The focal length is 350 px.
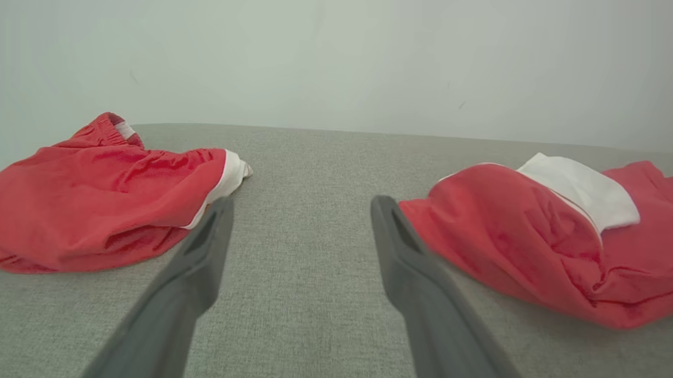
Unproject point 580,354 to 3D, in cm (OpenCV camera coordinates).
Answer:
(14.9, 10.1, 21.6)

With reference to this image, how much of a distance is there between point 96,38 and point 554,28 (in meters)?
0.780

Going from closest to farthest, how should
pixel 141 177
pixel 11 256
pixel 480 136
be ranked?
pixel 11 256
pixel 141 177
pixel 480 136

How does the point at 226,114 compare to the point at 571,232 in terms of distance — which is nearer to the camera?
the point at 571,232

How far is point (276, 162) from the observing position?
0.375 m

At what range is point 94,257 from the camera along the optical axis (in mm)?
214

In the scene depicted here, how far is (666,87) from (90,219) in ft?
2.983

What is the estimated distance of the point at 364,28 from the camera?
22.96 inches

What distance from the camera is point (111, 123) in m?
0.326

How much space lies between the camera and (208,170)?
262 millimetres

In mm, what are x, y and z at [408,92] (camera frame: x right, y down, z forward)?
(130, -174, 638)

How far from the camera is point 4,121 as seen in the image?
1.993 feet

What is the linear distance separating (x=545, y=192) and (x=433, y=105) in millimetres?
444

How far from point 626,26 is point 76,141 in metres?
0.823

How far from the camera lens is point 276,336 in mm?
204

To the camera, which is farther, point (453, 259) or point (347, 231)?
point (347, 231)

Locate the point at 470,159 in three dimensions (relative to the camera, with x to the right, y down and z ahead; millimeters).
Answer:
(156, -34, 421)

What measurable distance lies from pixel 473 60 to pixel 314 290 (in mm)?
544

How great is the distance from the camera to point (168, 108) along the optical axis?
24.49 inches

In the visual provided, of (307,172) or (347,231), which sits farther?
(307,172)

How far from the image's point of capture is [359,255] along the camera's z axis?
0.855ft

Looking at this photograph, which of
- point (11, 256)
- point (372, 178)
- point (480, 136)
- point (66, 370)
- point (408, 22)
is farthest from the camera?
point (480, 136)

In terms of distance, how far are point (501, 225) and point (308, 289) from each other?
134 mm
